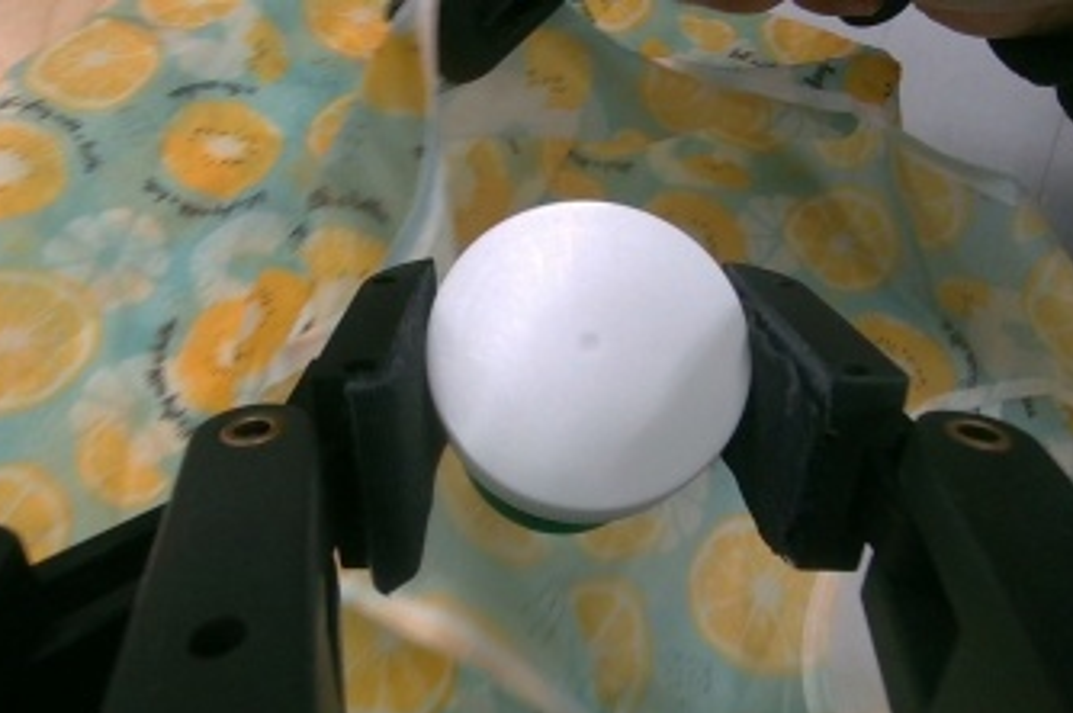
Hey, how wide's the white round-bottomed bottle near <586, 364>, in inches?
1.5 in or so.

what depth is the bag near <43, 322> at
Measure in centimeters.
Its depth is about 24.3 cm.

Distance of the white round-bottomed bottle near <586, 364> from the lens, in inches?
The depth is 3.2 in.

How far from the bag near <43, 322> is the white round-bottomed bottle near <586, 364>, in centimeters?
About 24.2 cm apart.

